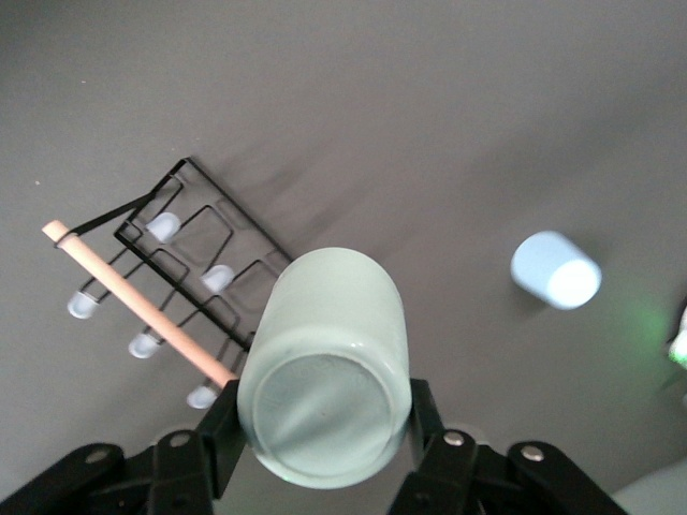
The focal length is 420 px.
[request] How far into the scene is the black cup holder, counting from the camera?
[reply] 20 in
[request] Which has the lower depth value, the light blue cup @ column 556, row 271 or the pale green cup @ column 326, row 364?
[reply] The pale green cup
[request] I'm curious how wide the pale green cup @ column 326, row 364 is.
[reply] 2 in
